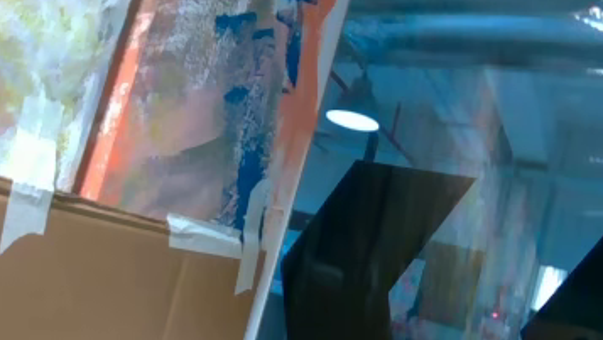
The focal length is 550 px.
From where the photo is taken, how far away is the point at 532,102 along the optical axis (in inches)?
33.99

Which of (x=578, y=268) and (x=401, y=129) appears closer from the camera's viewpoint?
(x=578, y=268)

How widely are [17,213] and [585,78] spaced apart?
2.561 ft

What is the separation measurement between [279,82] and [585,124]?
1.484 ft

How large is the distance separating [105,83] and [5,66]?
4.69 inches

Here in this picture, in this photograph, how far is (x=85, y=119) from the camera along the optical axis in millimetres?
592

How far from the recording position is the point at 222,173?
0.809 m

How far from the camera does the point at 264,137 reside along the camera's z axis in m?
0.886

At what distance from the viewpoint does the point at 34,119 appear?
539 millimetres

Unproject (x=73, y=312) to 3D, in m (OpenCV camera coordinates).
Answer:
(-0.263, 0.164, 0.602)

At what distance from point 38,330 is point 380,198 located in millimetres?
567

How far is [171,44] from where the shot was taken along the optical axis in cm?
68.7

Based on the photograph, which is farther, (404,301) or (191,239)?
(404,301)

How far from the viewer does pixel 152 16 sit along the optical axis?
2.144 feet

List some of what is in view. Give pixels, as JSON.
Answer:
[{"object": "glass wall", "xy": [514, 161]}]

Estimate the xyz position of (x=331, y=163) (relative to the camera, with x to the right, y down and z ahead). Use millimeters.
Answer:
(51, -10, 974)

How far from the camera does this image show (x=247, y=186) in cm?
86.4

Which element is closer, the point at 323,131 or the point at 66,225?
the point at 66,225
